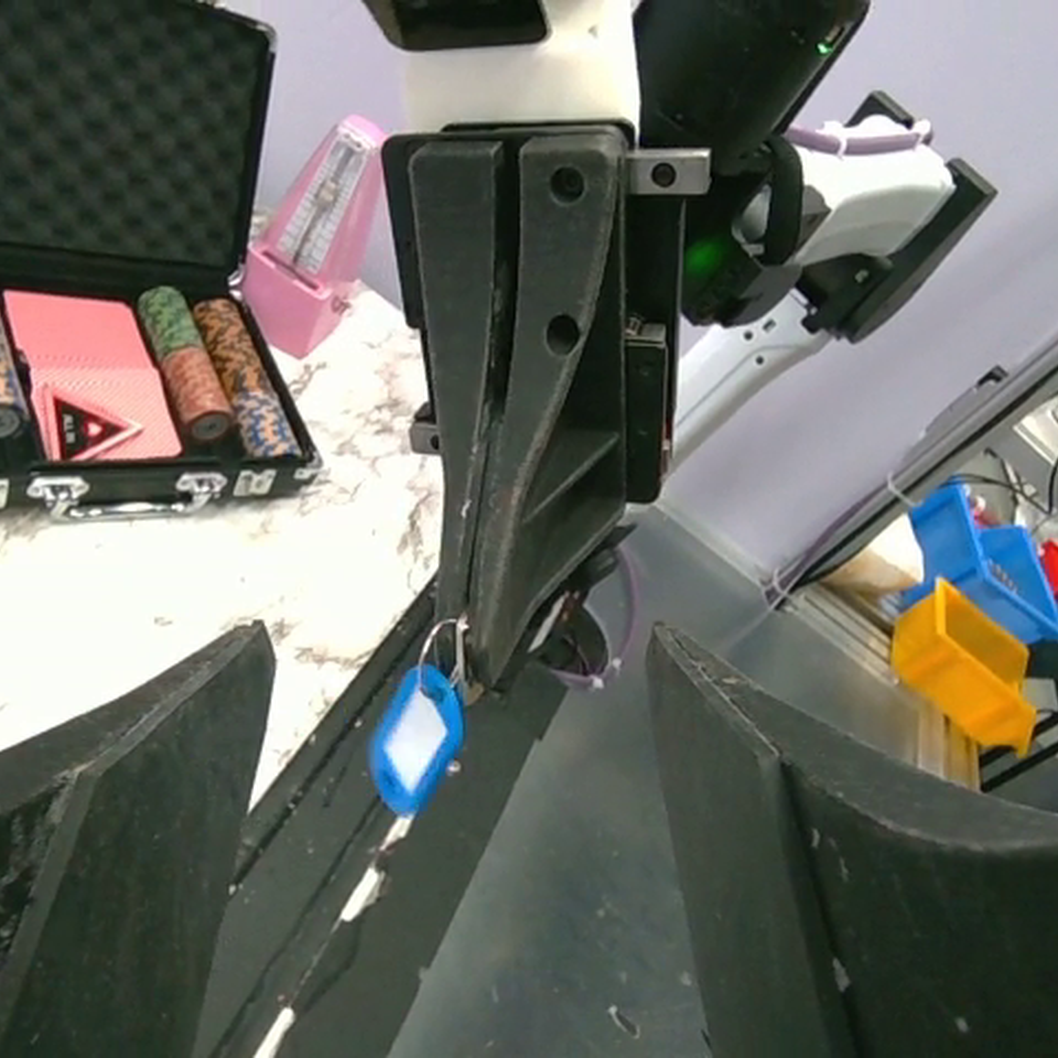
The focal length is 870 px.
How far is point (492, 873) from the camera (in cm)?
58.2
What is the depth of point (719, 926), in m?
0.10
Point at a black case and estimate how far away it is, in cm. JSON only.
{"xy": [60, 144], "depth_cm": 63.9}
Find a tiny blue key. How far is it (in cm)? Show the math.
Location: (417, 739)
Edge pixels: (385, 801), (450, 679)
Size in pixels = sqrt((450 - 385)^2 + (801 - 679)^2) = 138 px
Real size: about 3.1 cm
Distance = focal length * real size / size in pixels = 870 * 3.1 / 138 = 19.5 cm
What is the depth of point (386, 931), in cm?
52.2
